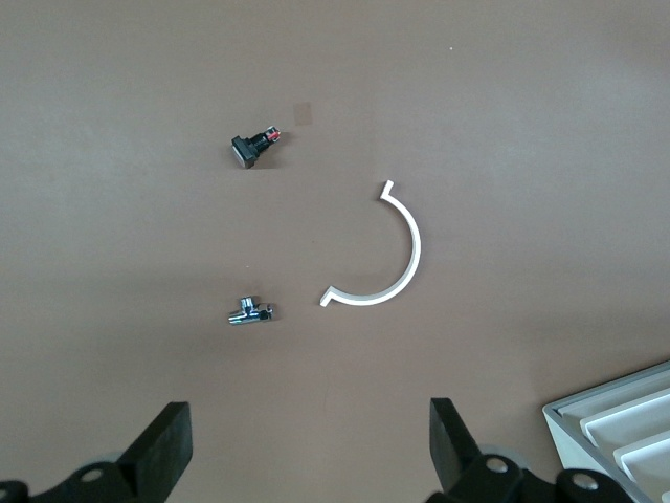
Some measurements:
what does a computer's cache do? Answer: it keeps often-used data close at hand so it can be fetched faster.
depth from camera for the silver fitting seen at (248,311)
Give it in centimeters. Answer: 57 centimeters
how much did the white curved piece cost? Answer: i can't tell its price from a photo.
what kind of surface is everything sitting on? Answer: a plain, brownish-grey flat surface
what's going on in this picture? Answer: a few small parts, including a white curved piece, a shiny metallic fitting and a black part with a bit of red, are spread out in front of a black gripper, with a pale tray in the corner.
